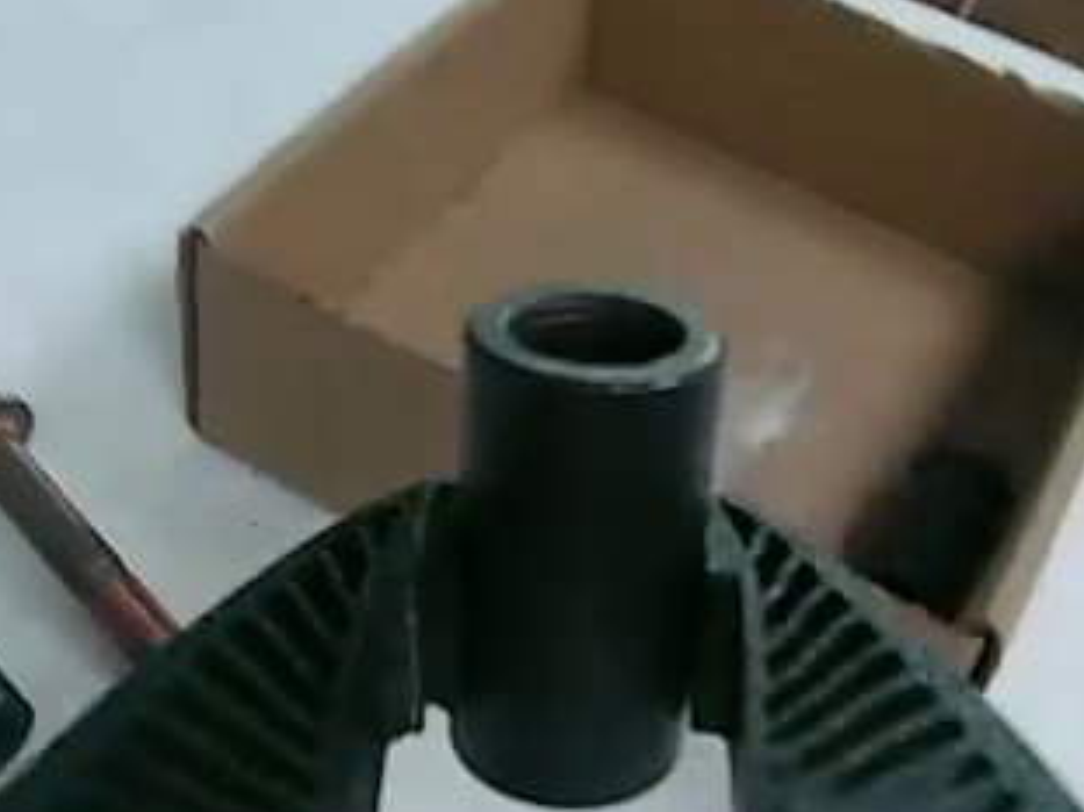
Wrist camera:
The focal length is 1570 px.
### What gripper opening do I need for the sleeve? (in m) No need to be exact. Digits only.
0.02

### What depth would a depth sensor at the camera report for the bolt? (in m) No need to be exact. Digits only.
0.27

### Compare the depth of the box and the sleeve; which is closer to the camera?
sleeve

### Longest visible extent of the sleeve? (in m) No need to be exact. Digits only.
0.04

